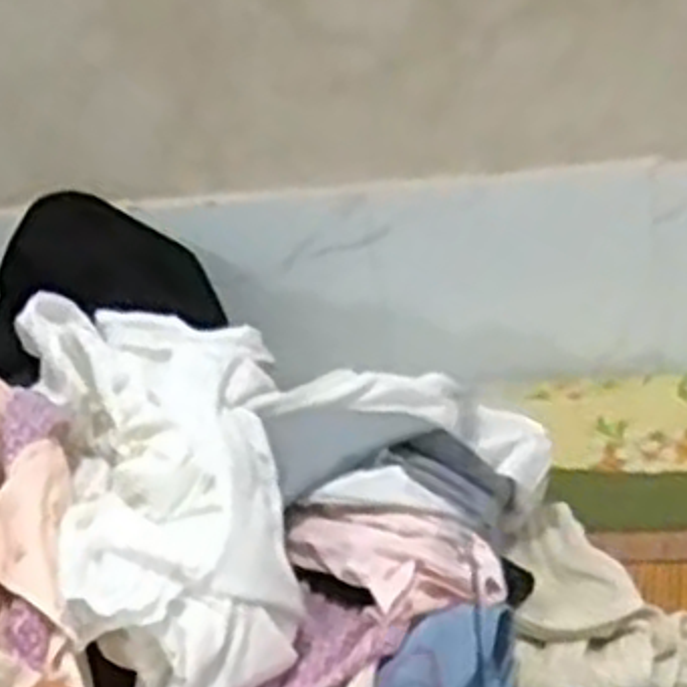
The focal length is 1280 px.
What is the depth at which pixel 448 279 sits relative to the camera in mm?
1451

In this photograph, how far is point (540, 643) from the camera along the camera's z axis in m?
0.886

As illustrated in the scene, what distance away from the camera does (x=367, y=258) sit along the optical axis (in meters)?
1.474

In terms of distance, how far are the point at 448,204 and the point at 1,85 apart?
1.860 feet

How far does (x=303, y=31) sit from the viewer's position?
1.407 m

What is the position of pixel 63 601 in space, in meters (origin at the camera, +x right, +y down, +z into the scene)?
(-0.171, 0.157, 0.766)

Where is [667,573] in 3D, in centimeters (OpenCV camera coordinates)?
(25.7, 18.2, 101.1)

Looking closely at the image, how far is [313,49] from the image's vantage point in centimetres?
141.3

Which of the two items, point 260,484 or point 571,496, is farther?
point 571,496

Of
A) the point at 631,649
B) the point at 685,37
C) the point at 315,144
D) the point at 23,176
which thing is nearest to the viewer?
the point at 631,649

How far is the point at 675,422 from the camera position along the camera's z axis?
130.7 cm

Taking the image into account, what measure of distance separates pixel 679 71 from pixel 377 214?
1.158 ft

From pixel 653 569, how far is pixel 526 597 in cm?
12.5

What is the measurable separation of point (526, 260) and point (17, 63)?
0.648m

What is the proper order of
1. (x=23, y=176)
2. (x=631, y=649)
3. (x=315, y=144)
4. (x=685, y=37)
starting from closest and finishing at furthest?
(x=631, y=649)
(x=685, y=37)
(x=315, y=144)
(x=23, y=176)

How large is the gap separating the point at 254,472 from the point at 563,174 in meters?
0.633

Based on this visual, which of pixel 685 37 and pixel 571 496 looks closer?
pixel 571 496

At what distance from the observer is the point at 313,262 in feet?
4.898

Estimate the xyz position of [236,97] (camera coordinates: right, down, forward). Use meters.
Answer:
(-0.121, -0.276, 1.467)

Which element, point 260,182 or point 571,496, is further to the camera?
point 260,182

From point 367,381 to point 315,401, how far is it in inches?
1.81

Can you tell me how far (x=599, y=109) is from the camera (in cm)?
135.4

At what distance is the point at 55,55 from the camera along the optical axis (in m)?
1.520
